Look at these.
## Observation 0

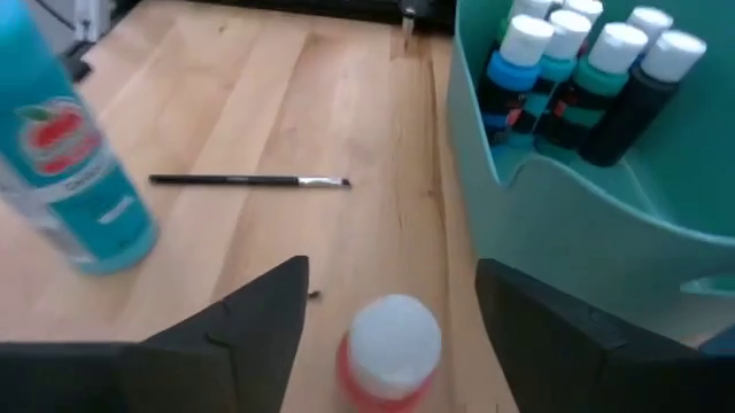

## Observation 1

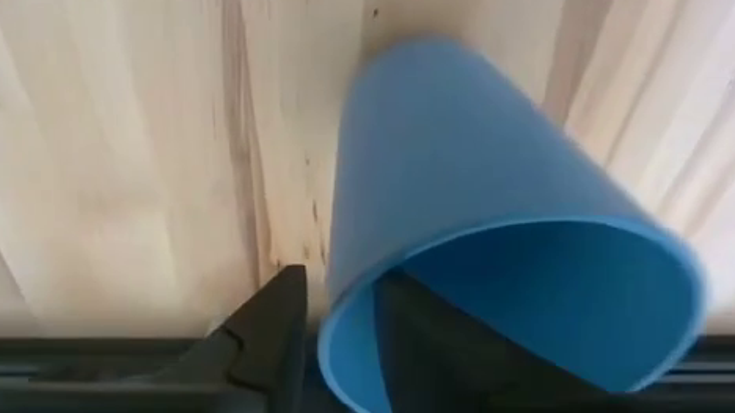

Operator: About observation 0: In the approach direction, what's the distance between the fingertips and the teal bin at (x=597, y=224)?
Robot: 2.3 cm.
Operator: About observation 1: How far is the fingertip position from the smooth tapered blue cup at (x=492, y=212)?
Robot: 3.3 cm.
